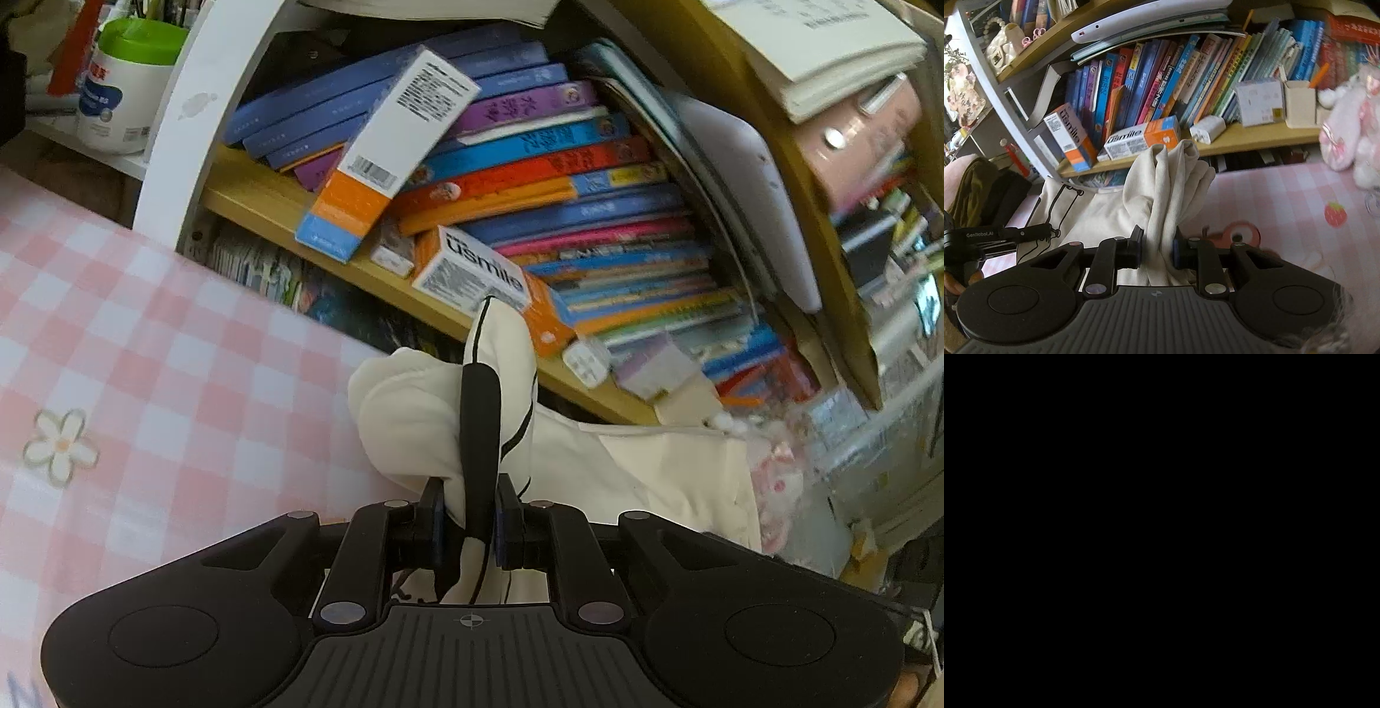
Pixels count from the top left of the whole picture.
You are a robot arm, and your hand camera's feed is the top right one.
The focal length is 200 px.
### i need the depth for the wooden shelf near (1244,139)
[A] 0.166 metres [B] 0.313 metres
[B] 0.313 metres

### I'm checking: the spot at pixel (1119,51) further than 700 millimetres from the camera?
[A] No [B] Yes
[A] No

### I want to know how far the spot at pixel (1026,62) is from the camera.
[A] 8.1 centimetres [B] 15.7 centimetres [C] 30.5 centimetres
[C] 30.5 centimetres

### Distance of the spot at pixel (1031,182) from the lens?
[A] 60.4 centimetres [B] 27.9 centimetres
[A] 60.4 centimetres

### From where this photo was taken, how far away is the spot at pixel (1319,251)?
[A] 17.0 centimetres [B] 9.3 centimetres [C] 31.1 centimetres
[A] 17.0 centimetres

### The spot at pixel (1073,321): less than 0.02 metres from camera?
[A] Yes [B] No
[B] No

